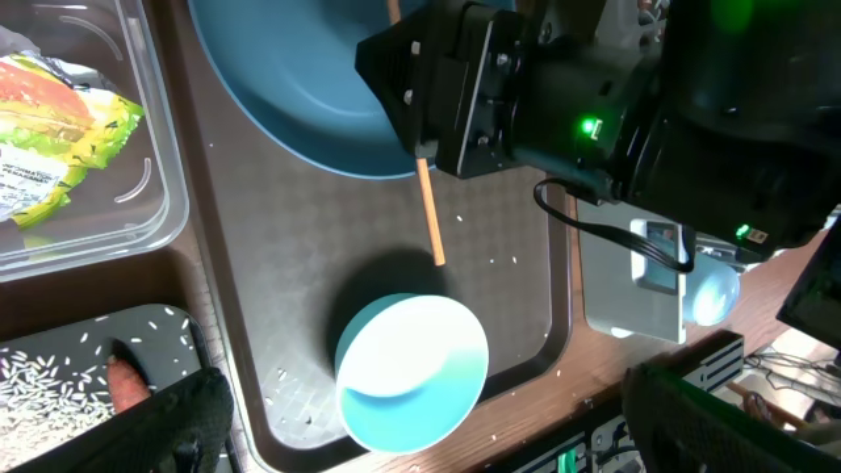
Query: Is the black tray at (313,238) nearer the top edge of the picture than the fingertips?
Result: Yes
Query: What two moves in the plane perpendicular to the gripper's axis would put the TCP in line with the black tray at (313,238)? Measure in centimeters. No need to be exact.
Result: Left: 8 cm / down: 6 cm
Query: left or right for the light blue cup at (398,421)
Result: Left
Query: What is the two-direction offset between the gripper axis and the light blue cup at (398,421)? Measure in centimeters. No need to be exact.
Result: Left: 2 cm / down: 20 cm
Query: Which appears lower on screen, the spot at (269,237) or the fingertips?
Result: The fingertips
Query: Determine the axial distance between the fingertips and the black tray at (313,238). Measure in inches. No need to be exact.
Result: 8 in
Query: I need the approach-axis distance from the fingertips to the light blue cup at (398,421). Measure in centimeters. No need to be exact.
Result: 16 cm
